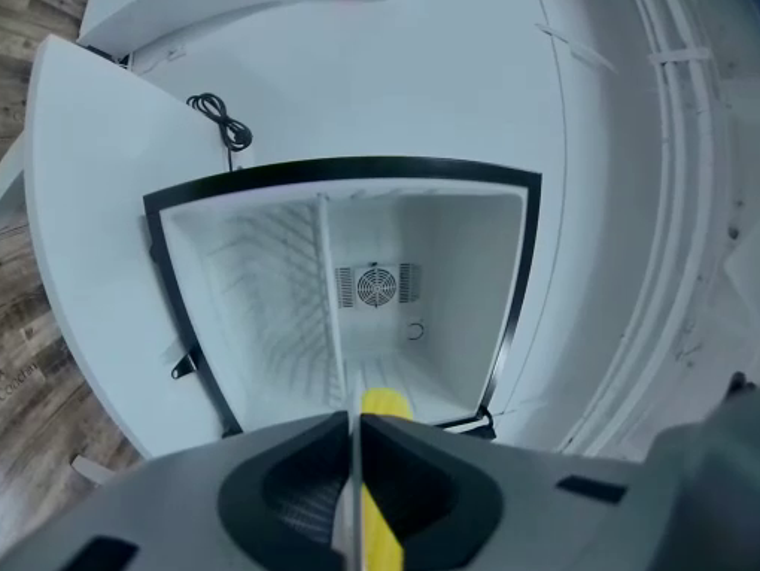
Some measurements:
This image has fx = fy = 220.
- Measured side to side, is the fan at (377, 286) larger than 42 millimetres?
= Yep
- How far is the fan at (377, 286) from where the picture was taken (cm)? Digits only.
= 43.9
